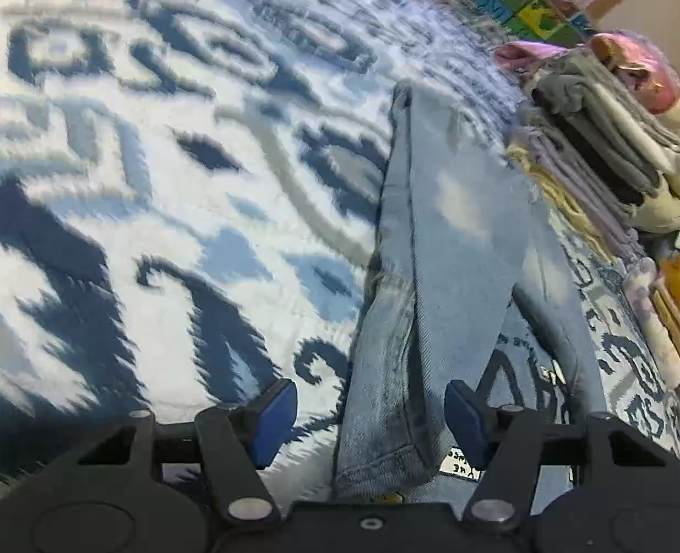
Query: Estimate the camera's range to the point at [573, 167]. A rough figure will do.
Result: 48cm
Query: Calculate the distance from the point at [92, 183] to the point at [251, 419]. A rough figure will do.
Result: 13cm
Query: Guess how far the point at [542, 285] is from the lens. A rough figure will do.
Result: 29cm
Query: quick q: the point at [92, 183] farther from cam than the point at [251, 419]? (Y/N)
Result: Y
